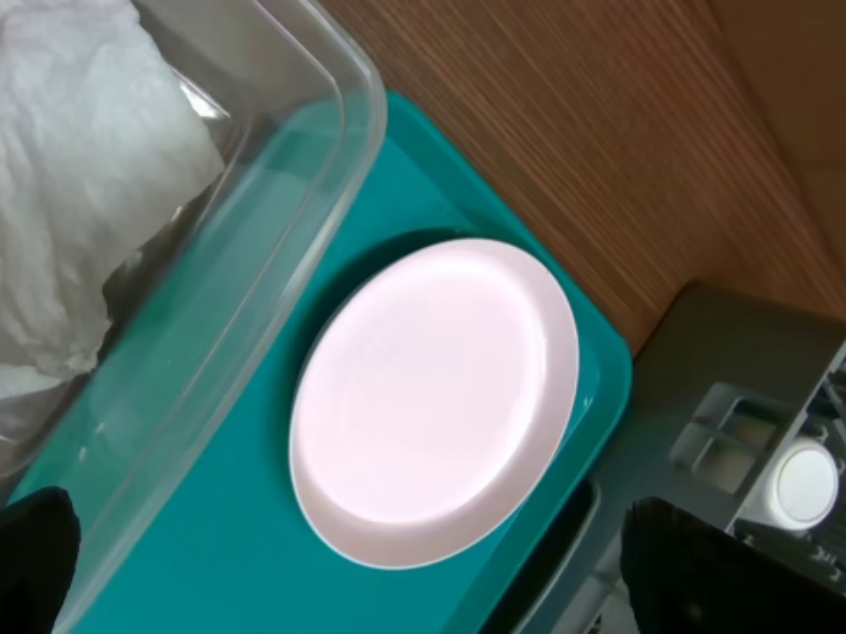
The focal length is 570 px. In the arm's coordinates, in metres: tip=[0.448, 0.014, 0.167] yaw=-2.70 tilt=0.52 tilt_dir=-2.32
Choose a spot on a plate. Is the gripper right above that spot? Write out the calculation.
Plate: pixel (434, 404)
Spot straight below the gripper: (230, 386)
Offset right in the picture ≈ 0.143 m
Offset up in the picture ≈ -0.074 m
Picture right, in the arm's axes = (cos(yaw), sin(yaw)) = (cos(-2.70), sin(-2.70)) = (-0.904, -0.427)
Picture up, in the arm's axes = (-sin(yaw), cos(yaw)) = (0.427, -0.904)
Move = offset right * picture right + offset up * picture up = 0.143 * (-0.904, -0.427) + (-0.074) * (0.427, -0.904) = (-0.161, 0.006) m
Target = tip + move = (0.448, 0.014) + (-0.161, 0.006) = (0.287, 0.020) m
Distance to move = sqrt((-0.161)^2 + 0.006^2) = 0.161 m
Lined up (within 0.02 m)? 0.161 >= 0.02, so no
